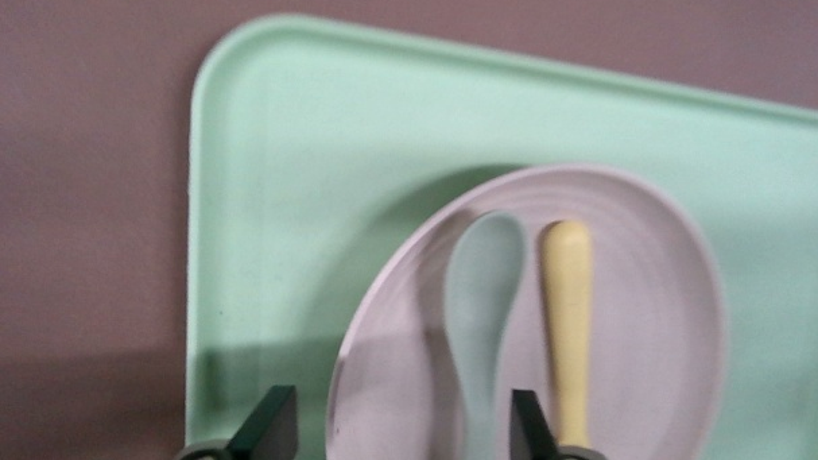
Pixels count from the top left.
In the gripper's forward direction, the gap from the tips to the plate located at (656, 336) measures 0.10 meters.
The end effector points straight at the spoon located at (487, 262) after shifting 0.03 meters right and 0.05 meters up.
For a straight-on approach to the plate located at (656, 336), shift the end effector 0.12 meters right and 0.00 meters up.
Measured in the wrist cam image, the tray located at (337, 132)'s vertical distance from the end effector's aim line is 0.10 meters up.
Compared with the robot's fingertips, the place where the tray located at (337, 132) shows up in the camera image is higher.
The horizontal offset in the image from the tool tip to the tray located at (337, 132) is 0.03 meters left.
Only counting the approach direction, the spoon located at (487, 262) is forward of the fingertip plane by 0.05 meters.
